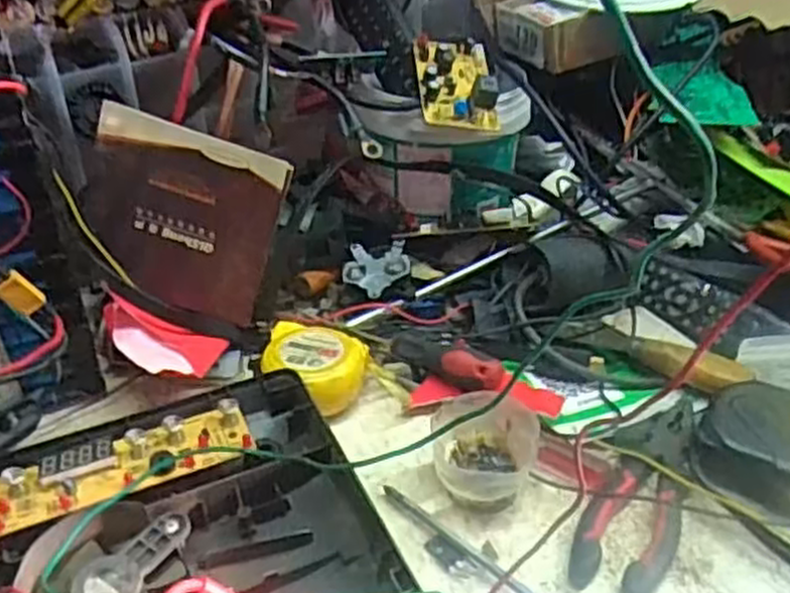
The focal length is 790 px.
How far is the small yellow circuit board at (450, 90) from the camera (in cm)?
59.2
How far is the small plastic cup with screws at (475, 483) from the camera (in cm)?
48.0
